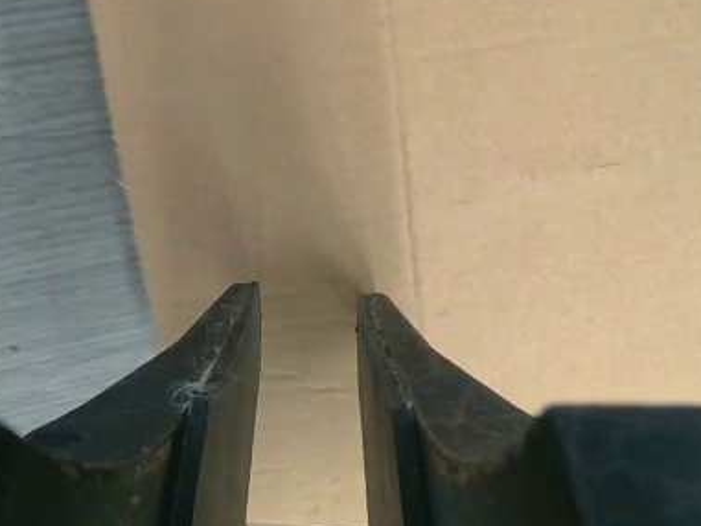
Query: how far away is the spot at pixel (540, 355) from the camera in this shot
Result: 18.0 cm from the camera.
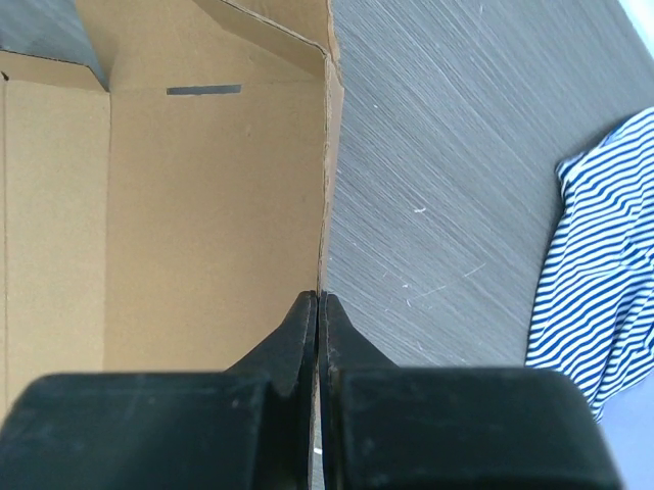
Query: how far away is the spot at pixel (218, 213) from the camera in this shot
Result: 25.7 cm from the camera.
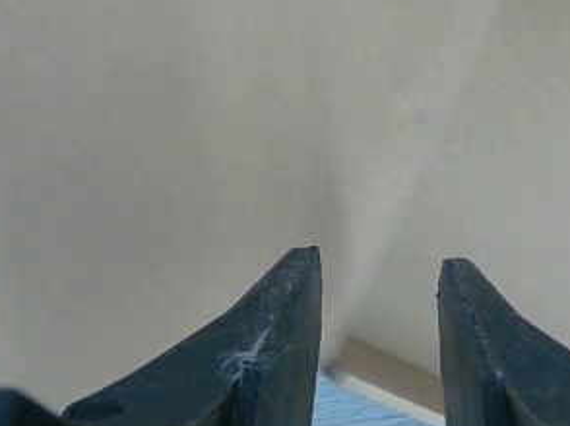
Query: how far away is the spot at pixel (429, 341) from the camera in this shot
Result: 30.3 cm from the camera.
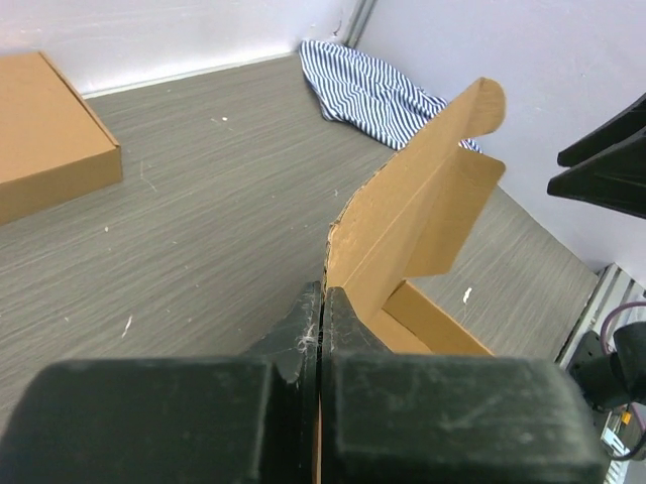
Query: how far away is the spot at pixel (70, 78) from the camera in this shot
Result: 54.1 cm from the camera.
